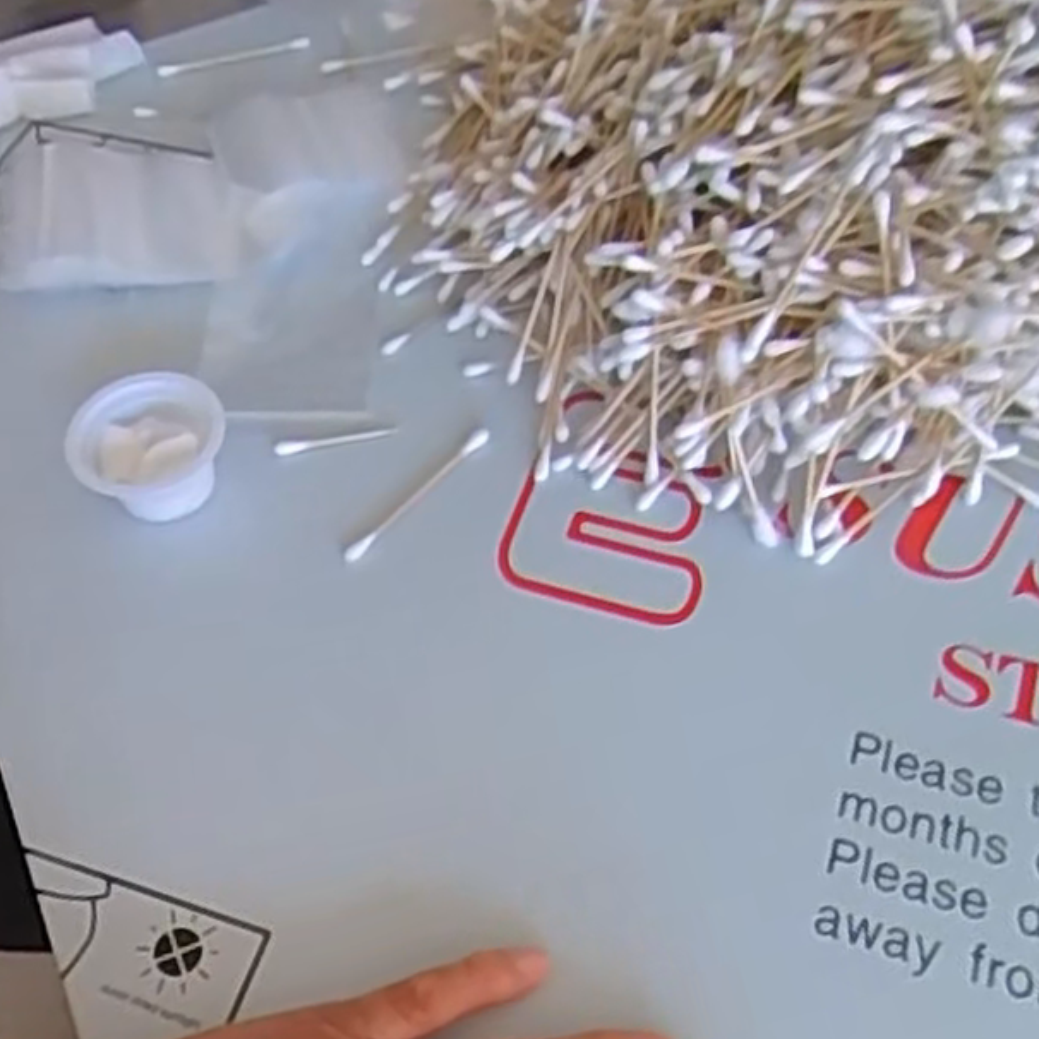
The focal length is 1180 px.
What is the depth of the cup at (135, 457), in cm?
42.1
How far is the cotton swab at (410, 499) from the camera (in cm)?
42.1
